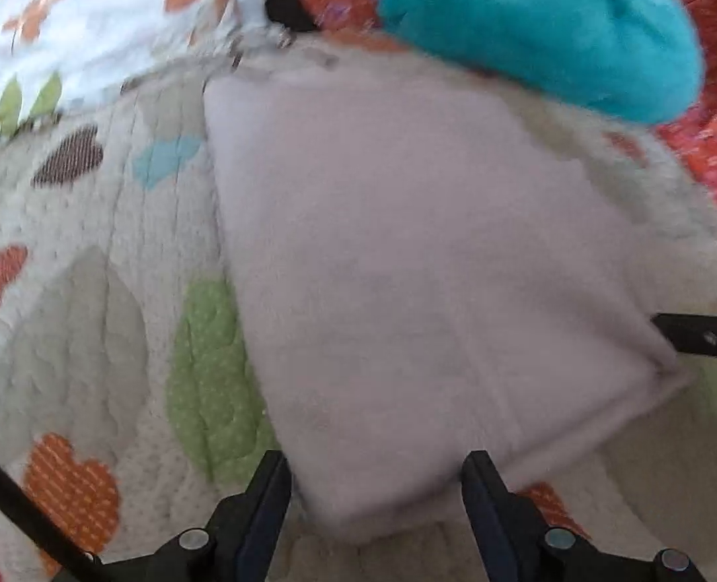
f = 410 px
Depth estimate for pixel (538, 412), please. The distance between the camera and pixel (538, 412) comes out to 4.8 inches.
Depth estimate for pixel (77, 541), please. The distance between the camera and pixel (77, 541) comes out to 4.2 inches.
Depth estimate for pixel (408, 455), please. The distance between the camera and pixel (408, 455) comes out to 4.1 inches.
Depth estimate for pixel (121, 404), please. The distance between the camera and pixel (121, 404) comes out to 5.7 inches.
